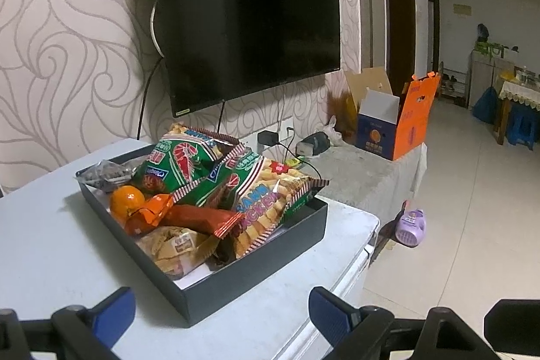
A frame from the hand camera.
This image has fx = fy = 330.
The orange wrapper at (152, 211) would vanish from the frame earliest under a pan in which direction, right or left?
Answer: right
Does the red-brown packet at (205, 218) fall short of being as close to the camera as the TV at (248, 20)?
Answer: no
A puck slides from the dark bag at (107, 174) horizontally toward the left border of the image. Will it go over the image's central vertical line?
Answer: no
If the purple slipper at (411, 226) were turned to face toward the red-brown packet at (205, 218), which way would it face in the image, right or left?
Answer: left
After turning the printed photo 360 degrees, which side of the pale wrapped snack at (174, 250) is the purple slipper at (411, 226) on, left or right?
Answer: right
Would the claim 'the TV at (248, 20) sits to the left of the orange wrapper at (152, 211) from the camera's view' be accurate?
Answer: no
